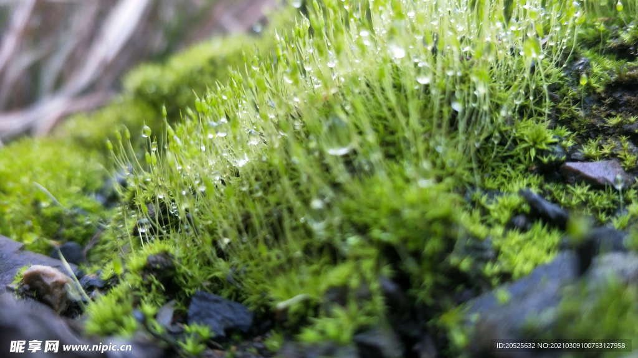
**Question:** Find the distance between the dew drop @ (337,137) and the camera. [centimetres] Return JSON.
**Answer:** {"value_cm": 5.8}

**Question:** Find the distance between the dark rock @ (519,304) and the camera. [centimetres] Return JSON.
**Answer:** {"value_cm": 4.7}

**Question:** Find the distance between pixel (414,245) and the camera. [centimetres] Return JSON.
**Answer:** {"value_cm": 5.1}

**Question:** Find the distance between pixel (567,66) and the camera. [centimetres] Return JSON.
**Answer:** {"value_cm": 7.3}

**Question:** Find the distance between pixel (552,237) and the camera. [centimetres] Return JSON.
**Answer:** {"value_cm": 5.4}

**Question:** Find the distance between pixel (484,163) and the camera. [centimetres] Return JSON.
**Answer:** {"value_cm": 6.3}

**Question:** How distant is pixel (567,66) from the dark rock @ (519,304) (centimetres)? Return JSON.
**Answer:** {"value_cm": 4.3}

